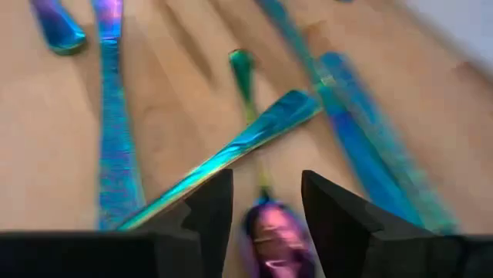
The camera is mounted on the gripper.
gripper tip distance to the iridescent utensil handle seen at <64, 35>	14 centimetres
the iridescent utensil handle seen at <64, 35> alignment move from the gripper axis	12 centimetres left, then 6 centimetres up
